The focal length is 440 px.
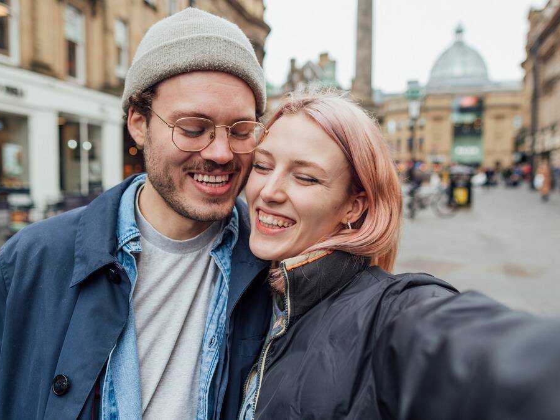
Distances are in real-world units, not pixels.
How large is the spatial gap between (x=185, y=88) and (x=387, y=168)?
2.62ft

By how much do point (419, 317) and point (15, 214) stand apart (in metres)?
9.71

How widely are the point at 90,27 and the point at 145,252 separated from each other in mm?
16589

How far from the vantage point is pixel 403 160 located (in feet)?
252

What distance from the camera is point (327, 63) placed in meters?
21.7

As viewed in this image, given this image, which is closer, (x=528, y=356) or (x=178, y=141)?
(x=528, y=356)

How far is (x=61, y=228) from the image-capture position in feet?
5.11

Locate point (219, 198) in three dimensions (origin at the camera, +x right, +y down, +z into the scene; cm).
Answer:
(-23, -5, 169)

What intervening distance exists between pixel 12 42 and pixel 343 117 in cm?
1435

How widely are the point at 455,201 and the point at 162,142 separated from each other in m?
17.0

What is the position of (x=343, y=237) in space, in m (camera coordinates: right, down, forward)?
(0.21, 0.09, 1.51)

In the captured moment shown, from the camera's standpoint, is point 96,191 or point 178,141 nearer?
point 178,141

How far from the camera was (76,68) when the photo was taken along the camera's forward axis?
15333mm

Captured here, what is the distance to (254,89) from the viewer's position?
181 cm

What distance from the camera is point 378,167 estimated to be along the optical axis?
1586 mm

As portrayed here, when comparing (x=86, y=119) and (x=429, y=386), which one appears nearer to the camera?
(x=429, y=386)

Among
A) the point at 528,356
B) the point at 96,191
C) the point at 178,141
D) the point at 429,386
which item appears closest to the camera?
the point at 528,356

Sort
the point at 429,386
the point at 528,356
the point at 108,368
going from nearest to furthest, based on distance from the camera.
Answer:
1. the point at 528,356
2. the point at 429,386
3. the point at 108,368

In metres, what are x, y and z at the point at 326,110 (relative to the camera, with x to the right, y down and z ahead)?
(0.16, -0.35, 1.56)

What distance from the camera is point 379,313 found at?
1085 millimetres

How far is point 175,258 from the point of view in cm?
166

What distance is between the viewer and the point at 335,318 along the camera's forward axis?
118 centimetres

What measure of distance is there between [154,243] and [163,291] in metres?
0.21
